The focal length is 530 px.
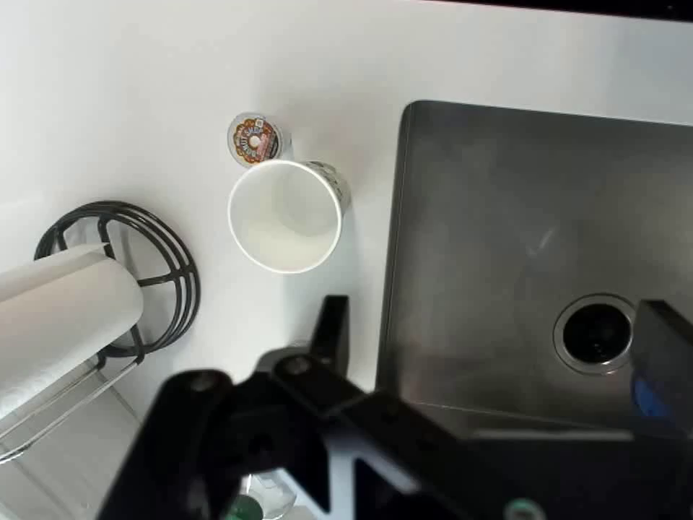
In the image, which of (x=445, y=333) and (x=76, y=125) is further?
(x=445, y=333)

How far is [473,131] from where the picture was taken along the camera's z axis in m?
0.631

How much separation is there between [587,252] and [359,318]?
0.319 meters

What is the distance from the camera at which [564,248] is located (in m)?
0.652

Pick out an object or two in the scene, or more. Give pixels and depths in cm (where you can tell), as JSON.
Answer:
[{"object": "bottle", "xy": [272, 492]}, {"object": "sink", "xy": [502, 217], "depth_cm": 65.6}, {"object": "coffee pod", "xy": [255, 139], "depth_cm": 46.5}]

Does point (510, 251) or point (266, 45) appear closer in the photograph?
point (266, 45)

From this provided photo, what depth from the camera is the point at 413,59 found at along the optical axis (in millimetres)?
459

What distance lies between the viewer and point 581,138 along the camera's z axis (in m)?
0.609

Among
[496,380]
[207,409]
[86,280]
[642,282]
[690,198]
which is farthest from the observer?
[496,380]

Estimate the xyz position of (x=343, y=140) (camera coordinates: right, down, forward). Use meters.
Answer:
(-0.002, -0.110, 0.491)

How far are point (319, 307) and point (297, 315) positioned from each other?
0.026 m

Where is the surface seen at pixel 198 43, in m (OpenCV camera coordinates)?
(-0.132, -0.194, 0.490)

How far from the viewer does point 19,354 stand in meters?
0.387

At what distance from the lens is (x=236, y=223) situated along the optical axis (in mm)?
419

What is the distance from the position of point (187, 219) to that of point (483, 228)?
354 millimetres

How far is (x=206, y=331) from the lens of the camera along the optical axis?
0.576 m

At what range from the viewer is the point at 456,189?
0.657 m

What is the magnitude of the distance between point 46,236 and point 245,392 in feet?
1.667
